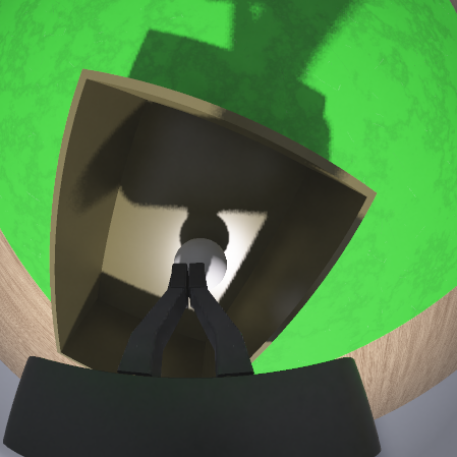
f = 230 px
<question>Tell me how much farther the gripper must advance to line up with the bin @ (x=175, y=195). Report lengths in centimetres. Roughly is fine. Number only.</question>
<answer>5</answer>
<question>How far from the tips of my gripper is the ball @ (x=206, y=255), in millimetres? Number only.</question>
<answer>18</answer>
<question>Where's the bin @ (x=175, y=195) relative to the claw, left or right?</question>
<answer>left</answer>
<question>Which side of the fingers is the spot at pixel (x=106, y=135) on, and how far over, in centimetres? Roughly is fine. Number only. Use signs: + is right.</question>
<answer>-5</answer>
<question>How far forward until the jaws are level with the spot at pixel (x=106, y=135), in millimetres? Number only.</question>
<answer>25</answer>
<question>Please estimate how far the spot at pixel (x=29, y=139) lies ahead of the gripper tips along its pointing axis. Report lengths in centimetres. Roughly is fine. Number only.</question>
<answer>9</answer>
